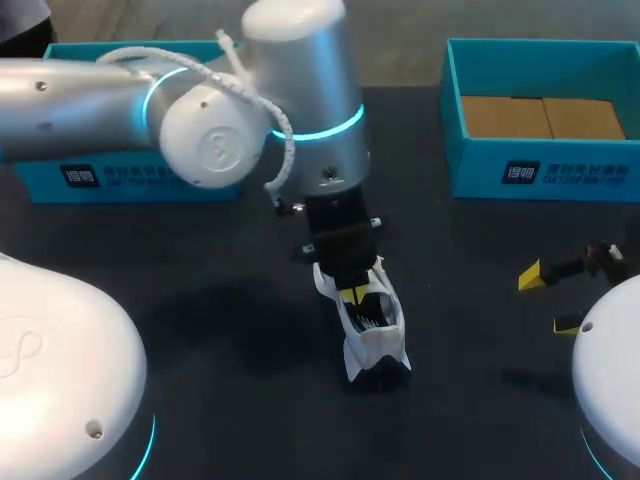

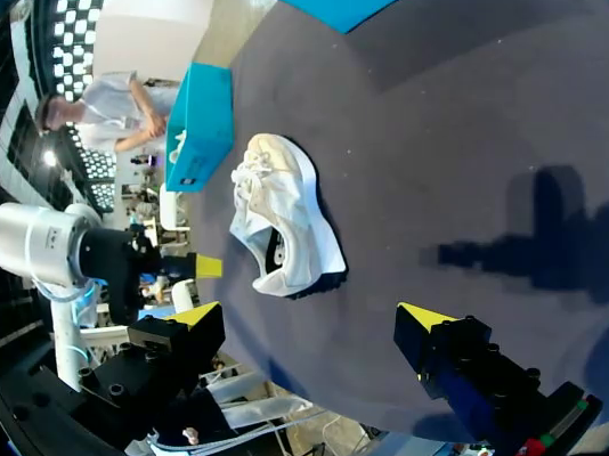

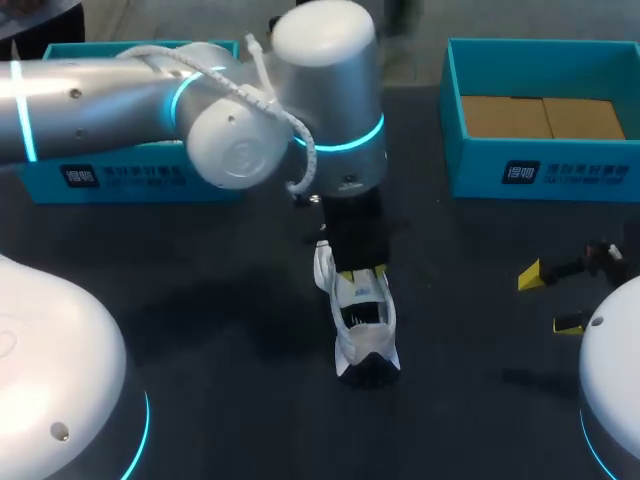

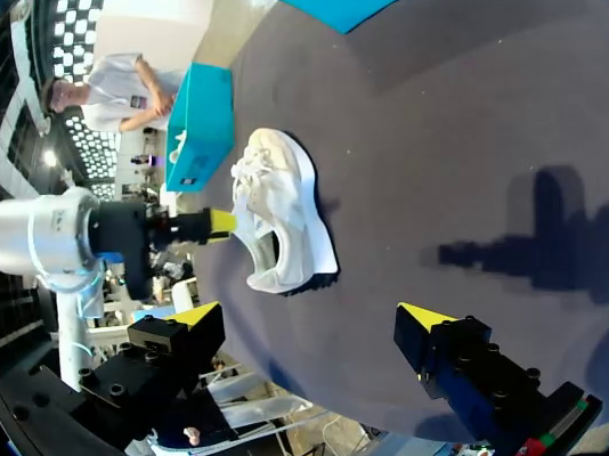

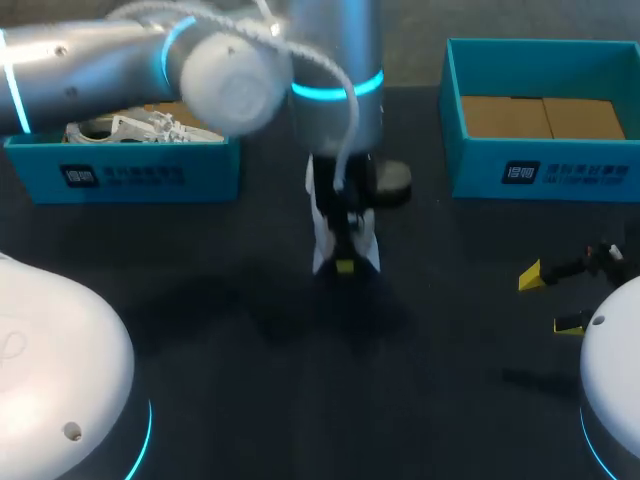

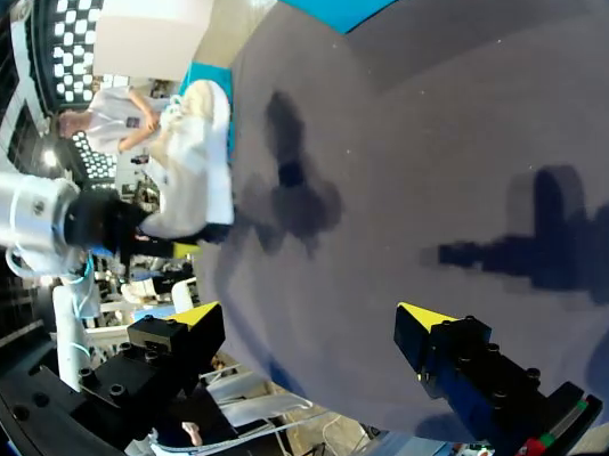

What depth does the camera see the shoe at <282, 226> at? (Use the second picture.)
approx. 30.7 centimeters

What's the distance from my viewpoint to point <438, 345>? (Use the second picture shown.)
approx. 6.4 centimeters

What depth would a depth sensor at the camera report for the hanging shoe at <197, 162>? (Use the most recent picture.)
approx. 28.0 centimeters

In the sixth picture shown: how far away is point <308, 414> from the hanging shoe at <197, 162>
approx. 237.4 centimeters

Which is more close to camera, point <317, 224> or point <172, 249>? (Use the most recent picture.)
point <172, 249>

